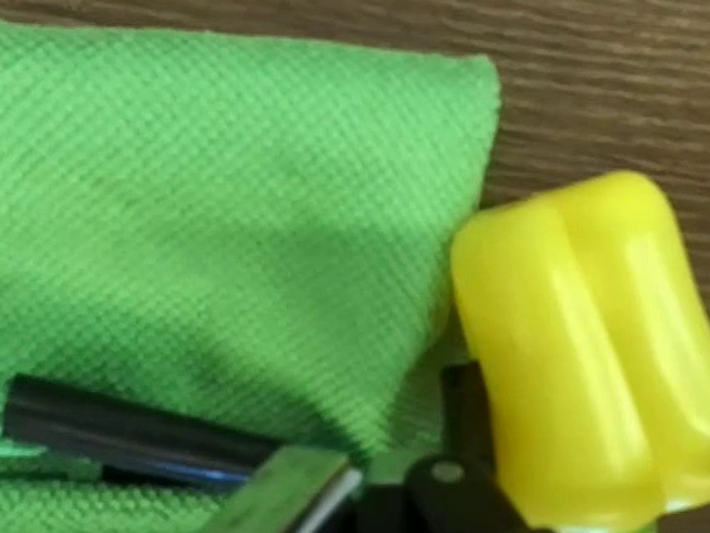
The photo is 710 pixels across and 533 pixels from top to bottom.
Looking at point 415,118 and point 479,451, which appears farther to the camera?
point 415,118

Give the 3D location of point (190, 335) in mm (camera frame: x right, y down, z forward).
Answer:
(-30, 13, 175)

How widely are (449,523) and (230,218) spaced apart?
0.263 feet

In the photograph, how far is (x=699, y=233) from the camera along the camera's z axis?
203 millimetres

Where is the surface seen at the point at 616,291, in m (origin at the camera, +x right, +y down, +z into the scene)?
(0.043, 0.004, 0.149)

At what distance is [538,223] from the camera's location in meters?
0.155

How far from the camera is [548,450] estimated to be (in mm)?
143

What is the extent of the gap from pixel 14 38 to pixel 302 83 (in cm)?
4.6

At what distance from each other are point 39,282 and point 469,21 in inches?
3.78

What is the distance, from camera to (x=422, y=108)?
16.3 centimetres

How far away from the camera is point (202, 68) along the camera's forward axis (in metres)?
0.160

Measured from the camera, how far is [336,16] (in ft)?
0.614

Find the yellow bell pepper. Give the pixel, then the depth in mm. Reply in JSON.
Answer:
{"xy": [598, 358], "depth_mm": 145}

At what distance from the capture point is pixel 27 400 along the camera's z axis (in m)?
0.165

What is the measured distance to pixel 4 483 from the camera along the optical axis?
17.8 cm

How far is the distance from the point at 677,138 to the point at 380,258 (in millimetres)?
76
